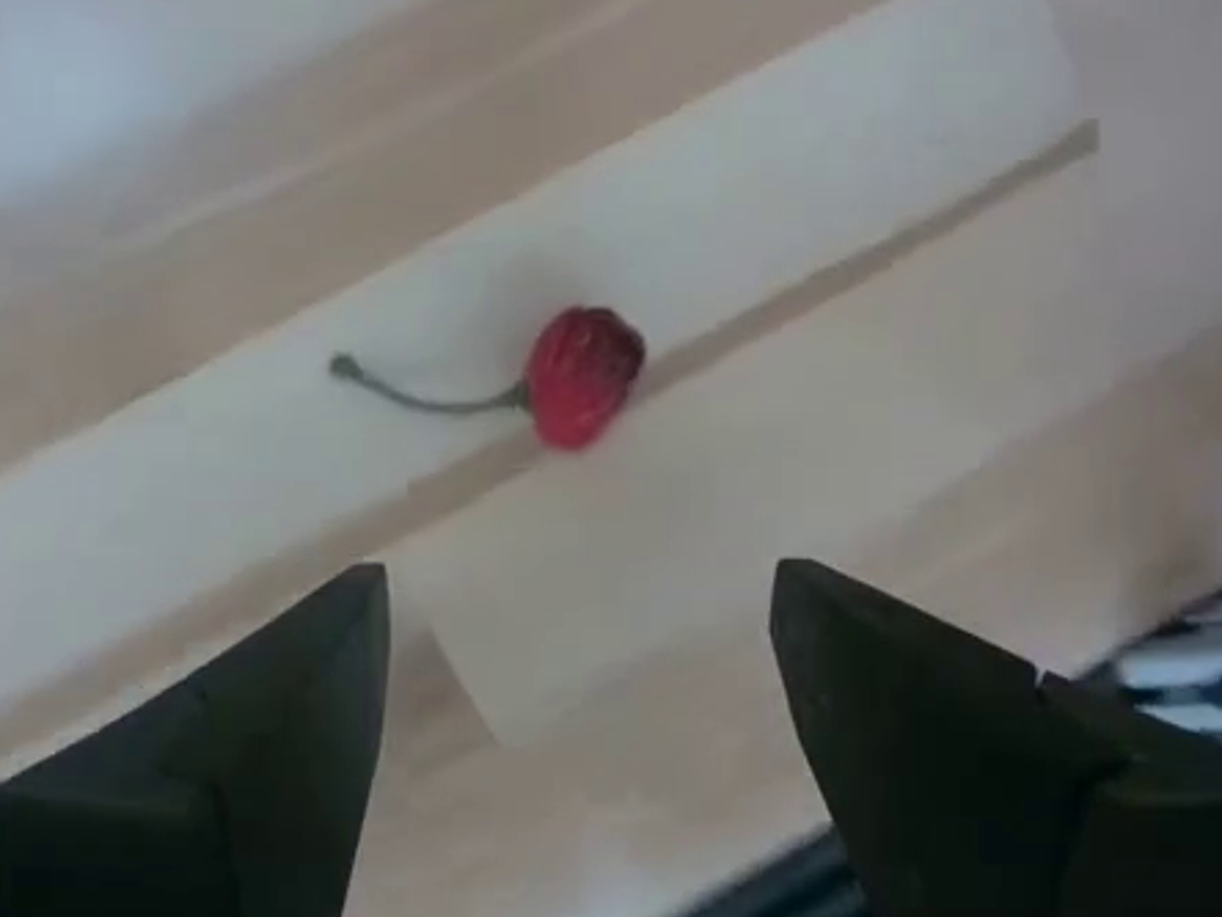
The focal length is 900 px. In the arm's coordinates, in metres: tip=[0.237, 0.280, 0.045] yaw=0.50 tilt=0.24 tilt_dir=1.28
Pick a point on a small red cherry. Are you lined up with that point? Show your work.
Small red cherry: at (576, 375)
Going straight down, the gripper lands at: (504, 484)
Error right in the picture ≈ 0.009 m
Error up in the picture ≈ 0.021 m
Picture right, in the arm's axes = (cos(yaw), sin(yaw)) = (cos(0.50), sin(0.50)) = (0.878, 0.479)
Picture up, in the arm's axes = (-sin(yaw), cos(yaw)) = (-0.479, 0.878)
Move = error right × picture right + error up × picture up = 0.009 × (0.878, 0.479) + 0.021 × (-0.479, 0.878) = (-0.002, 0.023) m
New position = tip + move = (0.237, 0.280) + (-0.002, 0.023) = (0.235, 0.303) m
Distance to move = √((-0.002)² + 0.023²) = 0.023 m
Lined up (within 0.02 m)? 0.023 ≥ 0.02, so no
